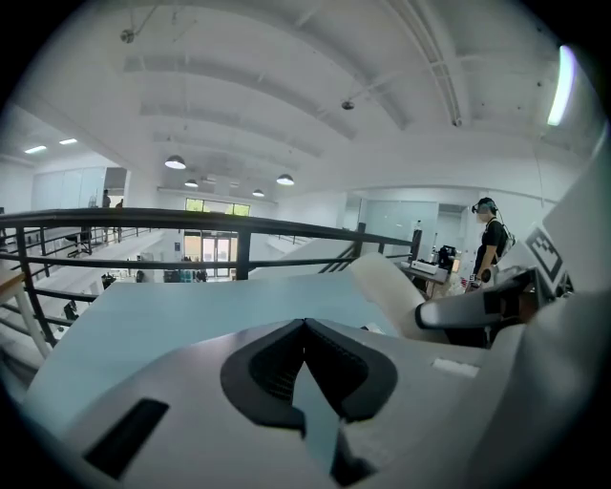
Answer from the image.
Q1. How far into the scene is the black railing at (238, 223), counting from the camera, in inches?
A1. 24.5 in.

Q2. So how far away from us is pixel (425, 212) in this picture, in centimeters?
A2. About 355.1 cm.

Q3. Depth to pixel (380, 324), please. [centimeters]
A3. Looks like 41.8 cm.

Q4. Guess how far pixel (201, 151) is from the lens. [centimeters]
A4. Looks like 398.3 cm.

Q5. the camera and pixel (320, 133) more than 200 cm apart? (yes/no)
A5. Yes

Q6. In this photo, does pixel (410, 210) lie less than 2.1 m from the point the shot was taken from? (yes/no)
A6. No

